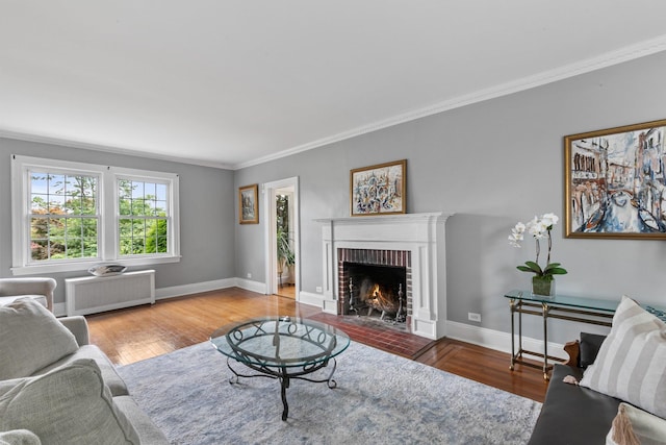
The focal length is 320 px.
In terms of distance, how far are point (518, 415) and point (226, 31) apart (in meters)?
3.17

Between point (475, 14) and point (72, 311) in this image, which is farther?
point (72, 311)

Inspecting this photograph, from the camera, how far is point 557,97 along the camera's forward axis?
2809mm

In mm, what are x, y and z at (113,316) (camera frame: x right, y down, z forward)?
(-3091, 1322, 4535)

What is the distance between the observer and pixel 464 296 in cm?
337

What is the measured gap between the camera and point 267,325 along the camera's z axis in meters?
2.91

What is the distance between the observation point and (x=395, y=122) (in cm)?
392

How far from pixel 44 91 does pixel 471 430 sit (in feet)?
14.6

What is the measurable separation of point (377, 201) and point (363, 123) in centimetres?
101

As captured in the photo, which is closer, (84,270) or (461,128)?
(461,128)

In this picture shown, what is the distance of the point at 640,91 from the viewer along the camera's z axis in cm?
246

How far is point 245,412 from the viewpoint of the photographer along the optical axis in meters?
2.14

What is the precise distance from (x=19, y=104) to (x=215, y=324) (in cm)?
315

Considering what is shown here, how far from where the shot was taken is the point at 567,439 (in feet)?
4.02

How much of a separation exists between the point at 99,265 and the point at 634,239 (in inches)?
251

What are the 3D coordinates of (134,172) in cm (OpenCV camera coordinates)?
(-326, -82, 529)

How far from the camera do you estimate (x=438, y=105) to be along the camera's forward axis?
350 centimetres

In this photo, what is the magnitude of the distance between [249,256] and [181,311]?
5.81 feet

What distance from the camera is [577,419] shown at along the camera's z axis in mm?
1348

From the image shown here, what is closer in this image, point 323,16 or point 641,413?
point 641,413

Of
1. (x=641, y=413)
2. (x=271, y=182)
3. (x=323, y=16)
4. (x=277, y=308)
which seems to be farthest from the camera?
(x=271, y=182)

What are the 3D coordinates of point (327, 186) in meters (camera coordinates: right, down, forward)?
(-0.09, -0.54, 4.79)

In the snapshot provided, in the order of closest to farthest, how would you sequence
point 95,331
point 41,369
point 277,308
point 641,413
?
1. point 641,413
2. point 41,369
3. point 95,331
4. point 277,308
